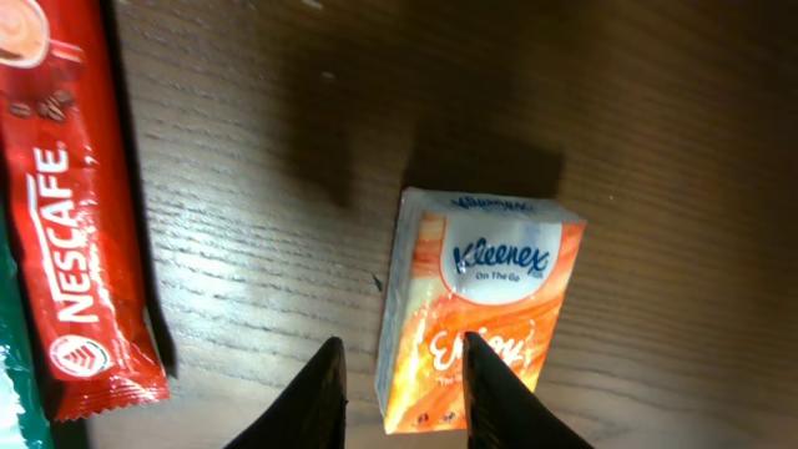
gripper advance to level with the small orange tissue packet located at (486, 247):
2.4 cm
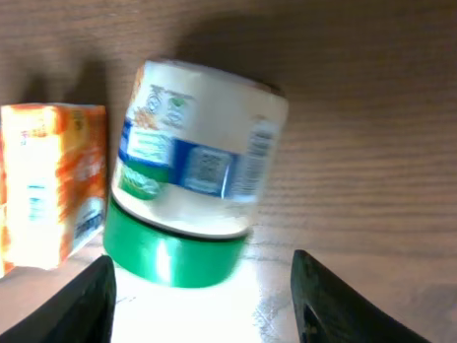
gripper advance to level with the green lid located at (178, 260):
2.3 cm
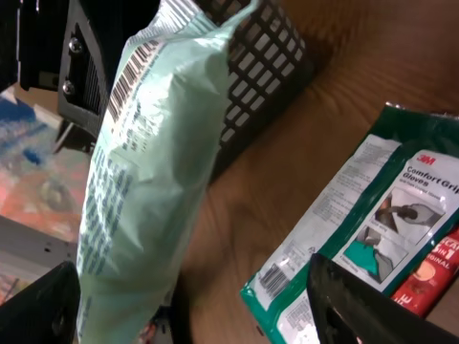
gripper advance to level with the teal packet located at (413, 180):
19.6 cm
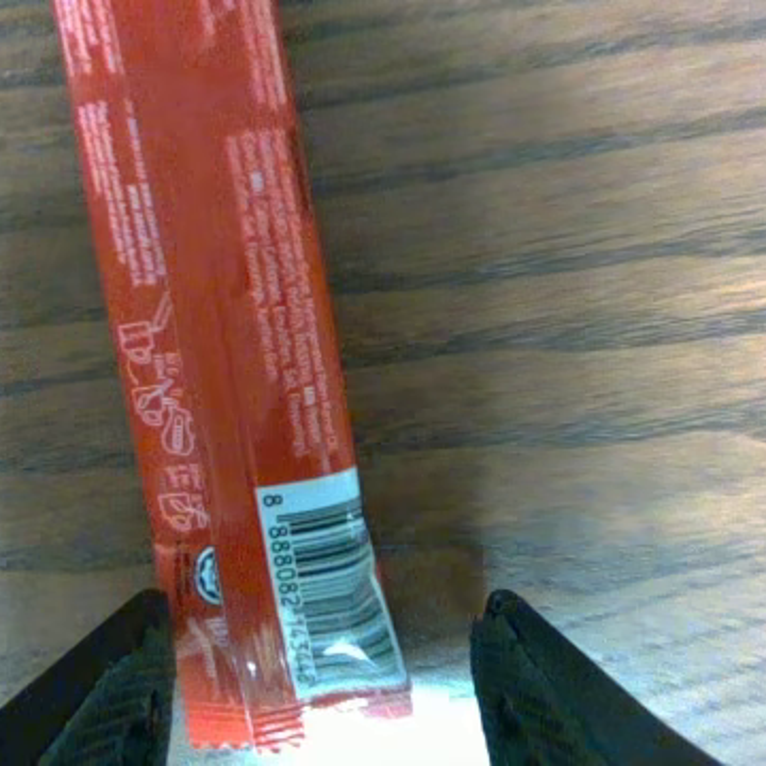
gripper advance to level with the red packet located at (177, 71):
1.8 cm
